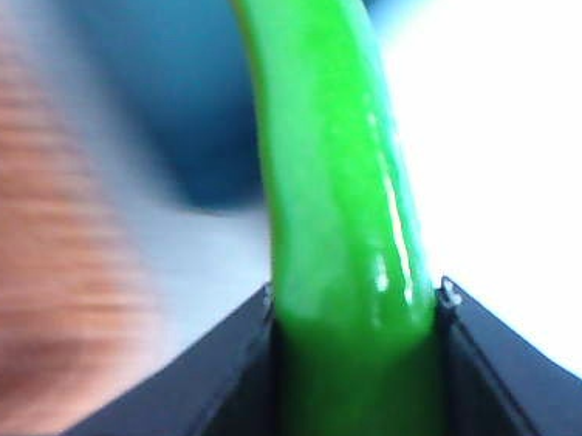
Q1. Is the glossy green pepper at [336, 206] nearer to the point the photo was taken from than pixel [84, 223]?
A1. yep

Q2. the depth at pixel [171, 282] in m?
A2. 0.342 metres

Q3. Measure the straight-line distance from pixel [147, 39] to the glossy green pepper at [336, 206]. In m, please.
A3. 0.286 metres

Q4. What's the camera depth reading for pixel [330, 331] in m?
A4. 0.109 metres

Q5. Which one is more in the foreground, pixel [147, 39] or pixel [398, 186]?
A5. pixel [398, 186]

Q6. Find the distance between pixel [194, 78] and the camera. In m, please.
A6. 0.368 metres

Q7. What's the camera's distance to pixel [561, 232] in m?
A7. 0.402 metres

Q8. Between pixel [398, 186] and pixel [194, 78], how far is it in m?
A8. 0.273 metres

